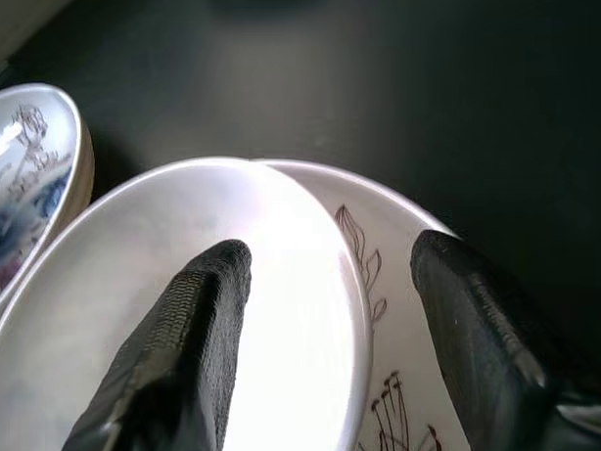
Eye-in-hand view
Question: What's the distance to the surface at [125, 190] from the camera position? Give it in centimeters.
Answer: 15.1 centimetres

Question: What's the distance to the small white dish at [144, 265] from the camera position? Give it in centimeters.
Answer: 16.2 centimetres

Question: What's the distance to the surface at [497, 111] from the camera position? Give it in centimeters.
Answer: 17.0 centimetres

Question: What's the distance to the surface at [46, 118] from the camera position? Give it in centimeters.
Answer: 25.7 centimetres

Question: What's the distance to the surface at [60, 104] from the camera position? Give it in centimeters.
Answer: 24.1 centimetres

